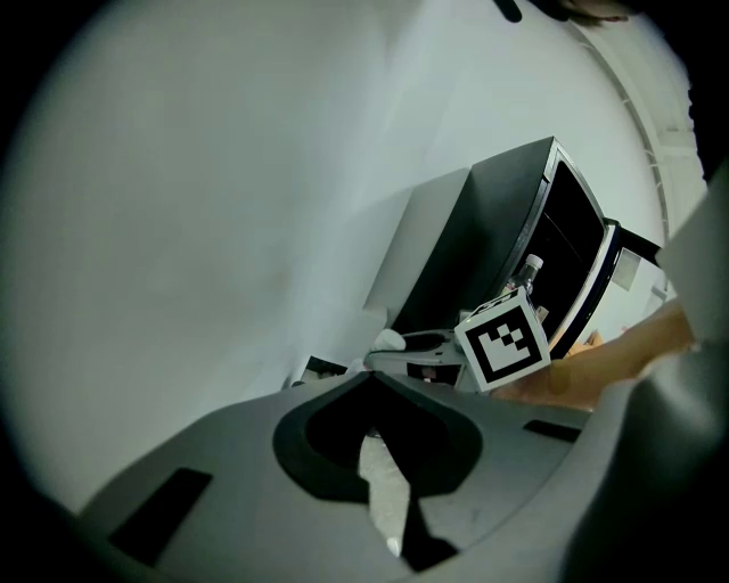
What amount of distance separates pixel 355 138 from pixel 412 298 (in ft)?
1.795

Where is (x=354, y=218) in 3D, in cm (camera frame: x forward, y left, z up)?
(50.9, 3.9, 22.2)

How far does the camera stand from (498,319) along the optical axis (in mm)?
113

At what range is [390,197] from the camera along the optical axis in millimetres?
488

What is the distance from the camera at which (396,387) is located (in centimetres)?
8.3

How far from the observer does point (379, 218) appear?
512mm

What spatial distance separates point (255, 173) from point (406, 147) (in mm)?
523

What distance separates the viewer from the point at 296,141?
0.113 meters

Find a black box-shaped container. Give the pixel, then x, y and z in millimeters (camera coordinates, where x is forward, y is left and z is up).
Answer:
[500, 223], at (313, -296, 147)

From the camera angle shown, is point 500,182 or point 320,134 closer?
point 320,134

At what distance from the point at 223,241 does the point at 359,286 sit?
1.691 feet

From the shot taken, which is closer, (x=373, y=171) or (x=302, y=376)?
(x=373, y=171)

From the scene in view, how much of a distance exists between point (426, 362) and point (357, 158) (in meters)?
0.391

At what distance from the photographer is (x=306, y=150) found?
0.440ft

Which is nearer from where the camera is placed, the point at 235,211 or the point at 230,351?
the point at 235,211

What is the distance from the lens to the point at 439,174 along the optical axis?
508 mm

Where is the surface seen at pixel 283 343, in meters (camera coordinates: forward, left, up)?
(0.290, 0.154, -0.099)

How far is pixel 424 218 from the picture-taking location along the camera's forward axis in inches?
22.57
